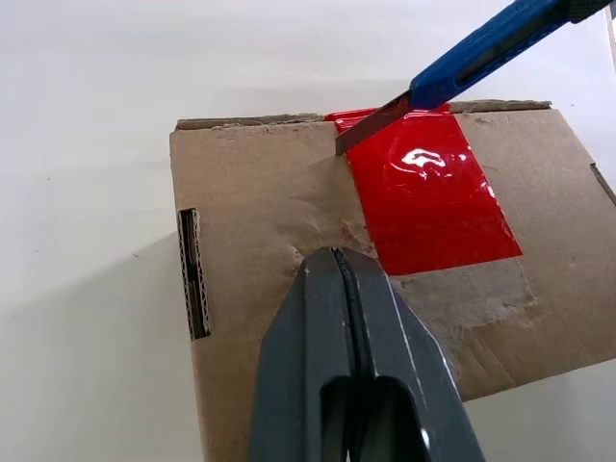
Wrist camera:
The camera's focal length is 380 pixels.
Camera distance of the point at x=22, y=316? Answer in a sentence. The distance from the camera to the point at x=22, y=316 is 5.4 in.
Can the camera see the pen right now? no
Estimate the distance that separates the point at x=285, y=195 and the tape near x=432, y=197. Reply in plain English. Straight-line distance, the point at x=285, y=195 to the tape near x=432, y=197: 1.8 in.
